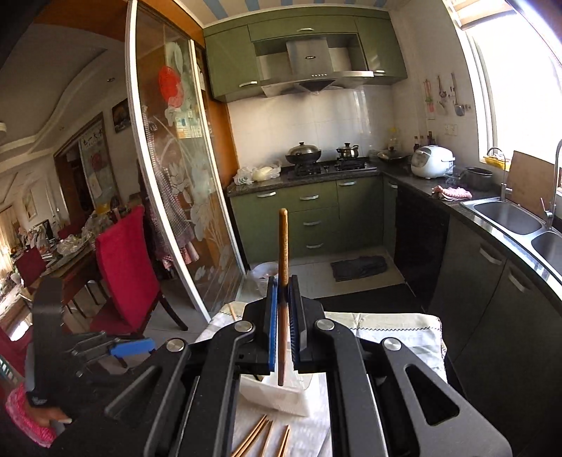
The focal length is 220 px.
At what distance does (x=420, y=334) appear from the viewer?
15.27 inches

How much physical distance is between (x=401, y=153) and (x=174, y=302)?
8.264 ft

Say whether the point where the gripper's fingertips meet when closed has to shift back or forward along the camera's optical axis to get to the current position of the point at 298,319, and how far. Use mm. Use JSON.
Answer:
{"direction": "back", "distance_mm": 44}

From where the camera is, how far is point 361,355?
0.063 metres

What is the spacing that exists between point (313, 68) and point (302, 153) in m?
0.811

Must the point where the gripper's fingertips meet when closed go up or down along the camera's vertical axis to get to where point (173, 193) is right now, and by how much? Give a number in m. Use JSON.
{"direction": "up", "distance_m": 0.236}

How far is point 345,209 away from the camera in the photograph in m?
1.752

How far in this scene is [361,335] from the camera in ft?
1.434

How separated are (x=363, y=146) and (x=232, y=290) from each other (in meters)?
1.874

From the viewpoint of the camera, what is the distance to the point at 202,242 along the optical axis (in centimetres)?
127.4

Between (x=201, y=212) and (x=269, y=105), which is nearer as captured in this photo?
(x=201, y=212)

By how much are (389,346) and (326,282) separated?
69.64 inches

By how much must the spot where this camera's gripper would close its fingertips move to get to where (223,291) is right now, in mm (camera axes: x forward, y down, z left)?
(1327, 382, 395)

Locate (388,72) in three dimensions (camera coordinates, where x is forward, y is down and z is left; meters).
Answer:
(1.333, -1.407, -0.964)

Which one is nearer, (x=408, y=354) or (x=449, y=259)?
(x=408, y=354)

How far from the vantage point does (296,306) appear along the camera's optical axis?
9.3cm

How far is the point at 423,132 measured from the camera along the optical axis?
1.459 meters

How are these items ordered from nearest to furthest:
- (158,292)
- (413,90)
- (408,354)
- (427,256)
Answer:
(408,354), (427,256), (158,292), (413,90)

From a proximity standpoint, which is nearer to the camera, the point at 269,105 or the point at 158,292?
the point at 158,292

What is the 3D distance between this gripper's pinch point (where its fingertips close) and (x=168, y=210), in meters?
0.986

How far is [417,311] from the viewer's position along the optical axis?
3.811 ft

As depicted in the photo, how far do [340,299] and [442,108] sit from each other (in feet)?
5.697

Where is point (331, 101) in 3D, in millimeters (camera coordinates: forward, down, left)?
(1855, -1322, -524)

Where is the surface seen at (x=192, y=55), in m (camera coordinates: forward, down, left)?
(1.158, -1.366, 0.670)

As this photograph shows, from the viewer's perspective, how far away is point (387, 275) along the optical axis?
160.6 centimetres

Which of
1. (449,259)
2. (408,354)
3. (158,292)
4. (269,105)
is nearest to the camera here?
(408,354)

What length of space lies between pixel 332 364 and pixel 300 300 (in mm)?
38
